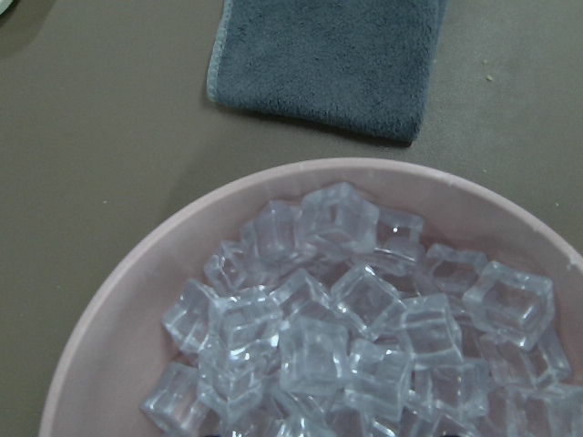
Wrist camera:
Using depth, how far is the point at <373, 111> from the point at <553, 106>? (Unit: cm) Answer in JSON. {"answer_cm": 11.0}
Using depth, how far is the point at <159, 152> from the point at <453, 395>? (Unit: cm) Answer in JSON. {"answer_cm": 19.3}
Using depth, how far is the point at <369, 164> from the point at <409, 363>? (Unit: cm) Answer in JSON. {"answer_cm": 8.6}
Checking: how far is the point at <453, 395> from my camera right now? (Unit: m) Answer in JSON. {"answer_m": 0.165}
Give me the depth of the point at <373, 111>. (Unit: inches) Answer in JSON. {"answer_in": 9.2}
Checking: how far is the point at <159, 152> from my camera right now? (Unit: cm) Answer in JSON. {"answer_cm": 24.4}
